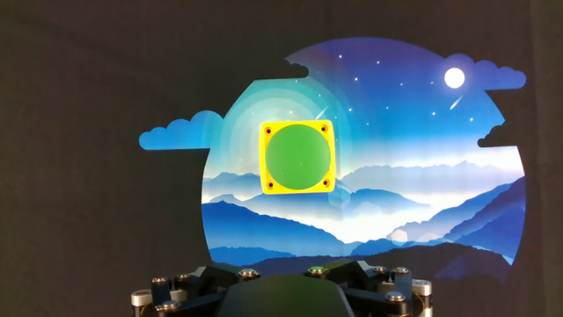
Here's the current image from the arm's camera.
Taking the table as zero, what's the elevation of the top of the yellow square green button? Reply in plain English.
It reaches 3.2 in.

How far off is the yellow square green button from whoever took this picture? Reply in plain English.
I'd say 14.3 in.

